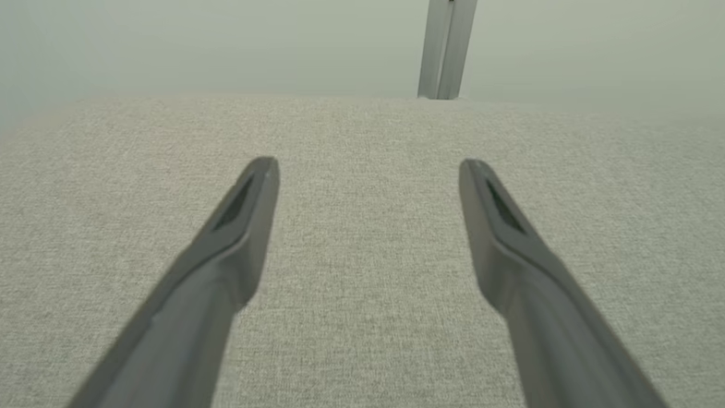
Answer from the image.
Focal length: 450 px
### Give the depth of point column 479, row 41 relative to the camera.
74.1 centimetres

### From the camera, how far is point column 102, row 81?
74.1 centimetres

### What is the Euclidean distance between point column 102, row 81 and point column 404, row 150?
63.0 centimetres

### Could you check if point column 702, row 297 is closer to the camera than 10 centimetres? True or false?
False

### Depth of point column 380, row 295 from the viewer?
25.3 centimetres

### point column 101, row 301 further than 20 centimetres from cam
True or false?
True

